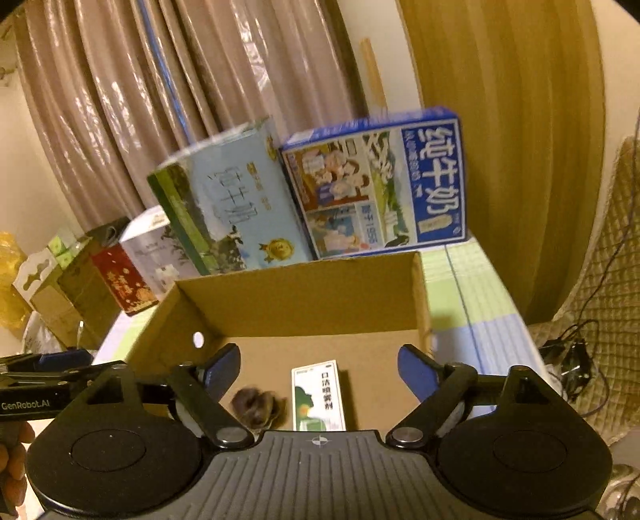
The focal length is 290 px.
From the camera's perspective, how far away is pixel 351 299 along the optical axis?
359mm

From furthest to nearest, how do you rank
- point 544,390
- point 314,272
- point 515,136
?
point 515,136, point 314,272, point 544,390

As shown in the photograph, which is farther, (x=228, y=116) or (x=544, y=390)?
(x=228, y=116)

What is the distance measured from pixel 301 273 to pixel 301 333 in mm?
115

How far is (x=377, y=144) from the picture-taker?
1.336ft

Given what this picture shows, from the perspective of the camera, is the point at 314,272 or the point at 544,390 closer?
the point at 544,390

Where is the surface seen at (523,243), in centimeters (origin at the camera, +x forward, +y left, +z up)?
(60.5, -50.1, 8.1)

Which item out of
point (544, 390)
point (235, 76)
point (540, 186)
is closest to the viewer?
point (544, 390)

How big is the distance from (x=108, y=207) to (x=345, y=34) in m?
1.587

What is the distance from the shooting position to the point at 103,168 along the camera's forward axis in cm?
124.7

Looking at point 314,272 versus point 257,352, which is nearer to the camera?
point 314,272

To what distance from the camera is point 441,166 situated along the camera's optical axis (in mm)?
412

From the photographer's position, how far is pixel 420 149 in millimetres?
402

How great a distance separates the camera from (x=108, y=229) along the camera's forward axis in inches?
50.16

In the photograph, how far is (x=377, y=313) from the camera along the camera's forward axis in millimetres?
369

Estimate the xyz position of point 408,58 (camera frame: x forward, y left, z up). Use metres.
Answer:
(0.407, -0.159, 0.386)

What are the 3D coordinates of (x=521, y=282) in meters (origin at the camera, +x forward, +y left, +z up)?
(0.681, -0.553, -0.015)

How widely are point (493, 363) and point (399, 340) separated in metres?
0.128

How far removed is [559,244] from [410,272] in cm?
61.7

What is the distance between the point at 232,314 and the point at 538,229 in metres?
0.698

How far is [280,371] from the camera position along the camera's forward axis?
392 mm

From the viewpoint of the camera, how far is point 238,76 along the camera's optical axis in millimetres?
1070

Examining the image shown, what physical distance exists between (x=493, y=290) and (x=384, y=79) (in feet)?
1.996
